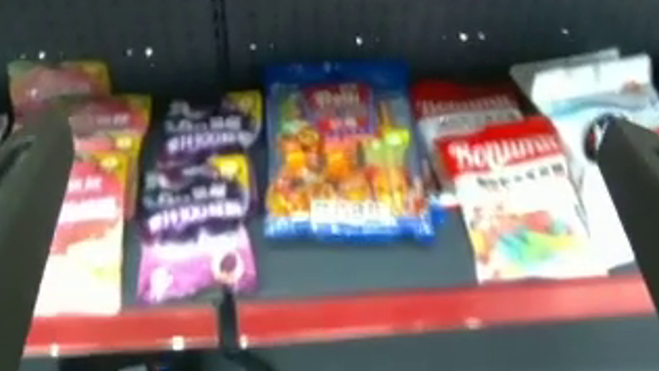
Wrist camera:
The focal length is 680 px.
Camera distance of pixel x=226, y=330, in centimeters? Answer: 61.0 centimeters
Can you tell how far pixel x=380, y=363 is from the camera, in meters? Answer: 0.987 meters
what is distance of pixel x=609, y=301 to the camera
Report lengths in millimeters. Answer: 657 millimeters
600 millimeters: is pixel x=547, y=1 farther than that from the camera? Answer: yep
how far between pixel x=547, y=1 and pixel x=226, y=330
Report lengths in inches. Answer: 19.3 inches
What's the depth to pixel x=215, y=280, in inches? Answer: 23.7 inches
